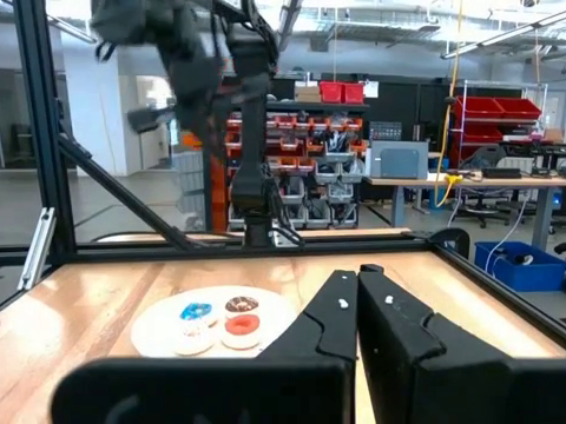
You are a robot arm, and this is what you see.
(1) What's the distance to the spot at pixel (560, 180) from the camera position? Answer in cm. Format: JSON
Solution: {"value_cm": 242.8}
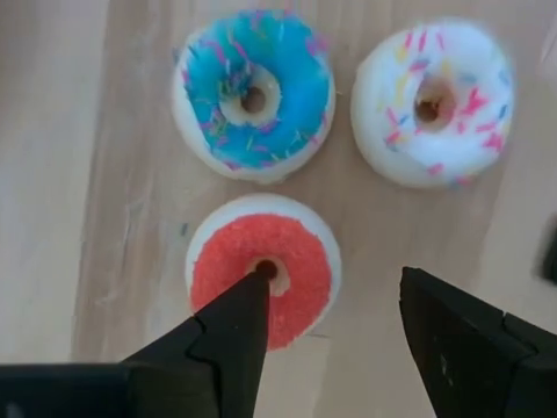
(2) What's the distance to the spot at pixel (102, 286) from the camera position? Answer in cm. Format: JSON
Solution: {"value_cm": 13.9}
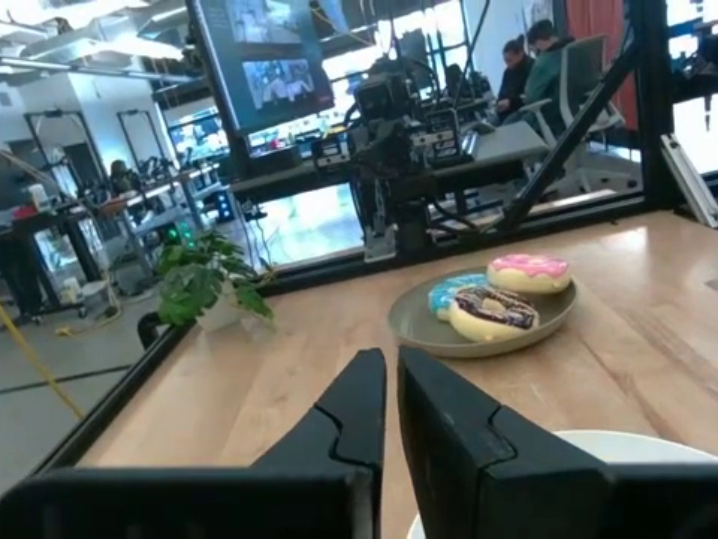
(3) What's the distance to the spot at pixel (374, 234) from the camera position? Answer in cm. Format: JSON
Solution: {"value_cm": 77.6}
